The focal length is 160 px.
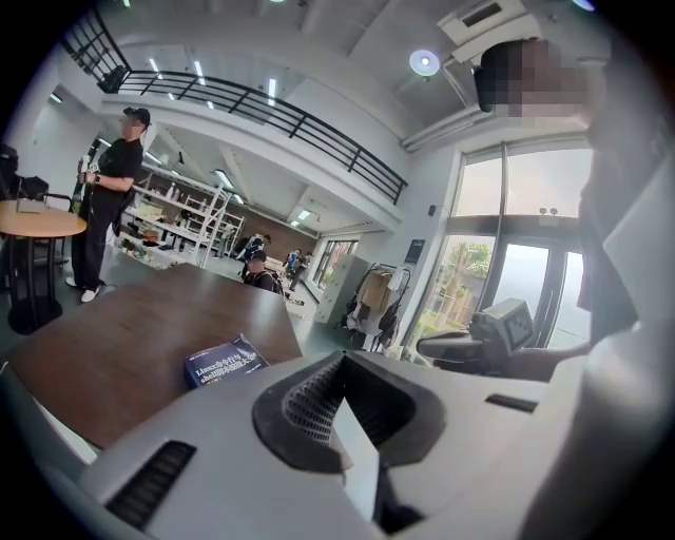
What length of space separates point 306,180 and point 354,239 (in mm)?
2799

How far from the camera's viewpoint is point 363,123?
111.45 inches

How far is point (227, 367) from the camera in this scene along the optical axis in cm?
33.0

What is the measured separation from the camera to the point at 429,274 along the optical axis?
8.147 ft

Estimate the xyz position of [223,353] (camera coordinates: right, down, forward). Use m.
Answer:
(-0.331, 0.232, 0.361)

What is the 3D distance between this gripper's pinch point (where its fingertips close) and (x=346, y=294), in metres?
3.51

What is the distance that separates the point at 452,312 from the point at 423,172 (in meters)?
3.01

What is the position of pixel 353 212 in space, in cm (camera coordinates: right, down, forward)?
(34.0, -149.3, 385.2)

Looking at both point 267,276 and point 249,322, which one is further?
point 267,276

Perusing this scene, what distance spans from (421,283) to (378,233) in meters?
1.84

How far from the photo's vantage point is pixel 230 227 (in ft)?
17.53

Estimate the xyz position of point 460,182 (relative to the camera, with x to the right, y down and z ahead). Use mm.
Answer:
(2353, -1747, 2448)

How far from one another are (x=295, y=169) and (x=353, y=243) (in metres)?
3.12

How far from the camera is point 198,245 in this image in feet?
6.78

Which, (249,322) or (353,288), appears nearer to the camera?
(249,322)

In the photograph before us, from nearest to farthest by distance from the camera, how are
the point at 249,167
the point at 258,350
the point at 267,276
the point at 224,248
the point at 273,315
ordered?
the point at 258,350 → the point at 273,315 → the point at 267,276 → the point at 249,167 → the point at 224,248

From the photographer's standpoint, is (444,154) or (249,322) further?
(444,154)

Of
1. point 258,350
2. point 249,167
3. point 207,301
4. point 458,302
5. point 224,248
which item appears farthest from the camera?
point 224,248

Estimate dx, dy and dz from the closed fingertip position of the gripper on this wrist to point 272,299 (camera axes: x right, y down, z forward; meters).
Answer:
(-0.499, 0.145, 0.986)

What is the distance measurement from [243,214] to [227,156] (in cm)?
346.7

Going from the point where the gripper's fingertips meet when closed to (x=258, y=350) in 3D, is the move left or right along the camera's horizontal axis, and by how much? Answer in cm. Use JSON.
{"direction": "left", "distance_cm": 30.4}

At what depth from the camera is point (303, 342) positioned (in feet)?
7.76

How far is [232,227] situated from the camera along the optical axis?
5408mm

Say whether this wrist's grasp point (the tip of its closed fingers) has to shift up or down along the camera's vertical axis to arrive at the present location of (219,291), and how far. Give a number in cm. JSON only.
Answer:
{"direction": "down", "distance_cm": 6.2}

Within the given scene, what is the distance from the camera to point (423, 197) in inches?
111.78

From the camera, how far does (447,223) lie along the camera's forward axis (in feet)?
8.14

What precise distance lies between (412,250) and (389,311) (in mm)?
1208
